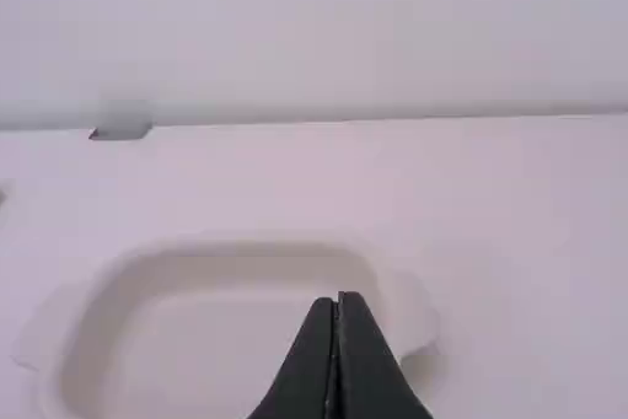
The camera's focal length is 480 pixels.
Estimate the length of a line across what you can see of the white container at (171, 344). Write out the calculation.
Actual size ≈ 20.2 cm
Edge pixels: (40, 405), (375, 257)
Size in pixels = sqrt((375 - 40)^2 + (405 - 257)^2) = 366 px
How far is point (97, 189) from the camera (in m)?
0.466
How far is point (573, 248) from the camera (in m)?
0.385
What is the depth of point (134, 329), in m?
0.321
